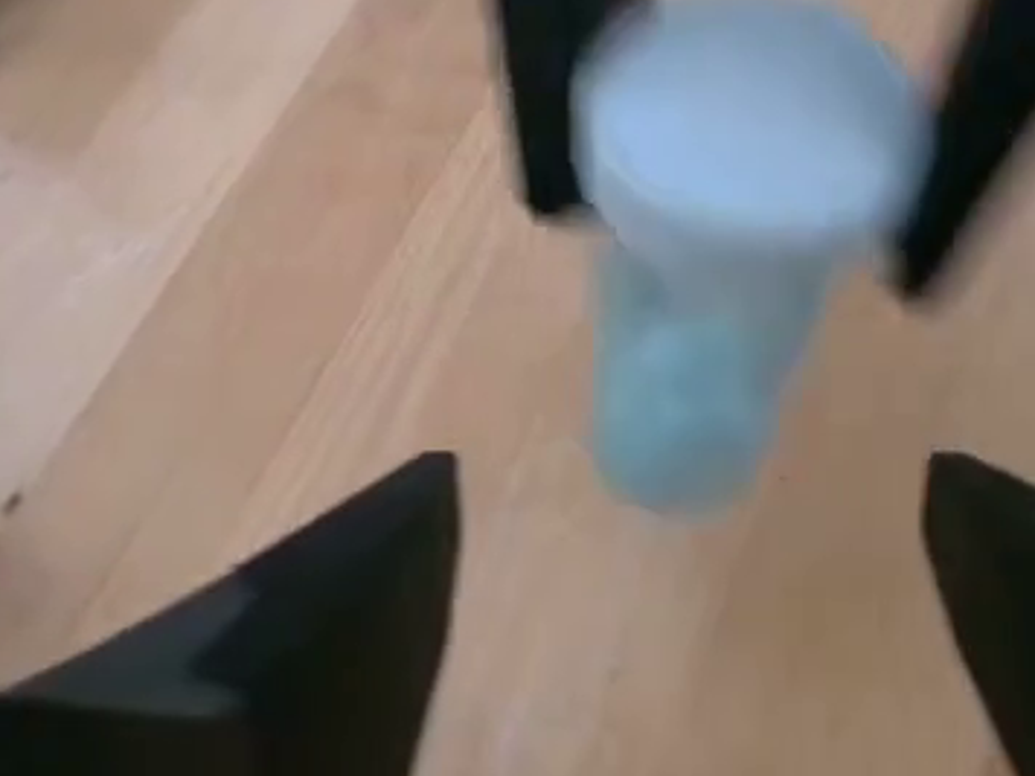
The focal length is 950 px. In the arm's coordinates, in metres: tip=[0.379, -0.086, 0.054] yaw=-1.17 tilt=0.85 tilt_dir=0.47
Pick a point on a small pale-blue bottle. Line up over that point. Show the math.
Small pale-blue bottle: pixel (751, 117)
Where the gripper would land: (688, 507)
Offset right in the picture ≈ 0.006 m
Offset up in the picture ≈ 0.014 m
Picture right, in the arm's axes = (cos(yaw), sin(yaw)) = (cos(-1.17), sin(-1.17)) = (0.390, -0.921)
Picture up, in the arm's axes = (-sin(yaw), cos(yaw)) = (0.921, 0.390)
Move = offset right * picture right + offset up * picture up = 0.006 * (0.390, -0.921) + 0.014 * (0.921, 0.390) = (0.015, 0.000) m
Goal = tip + move = (0.379, -0.086) + (0.015, 0.000) = (0.394, -0.086) m
Length of the move = sqrt(0.015^2 + 0.000^2) = 0.015 m
Lined up before the move (within 0.02 m)? 0.015 < 0.02, so yes
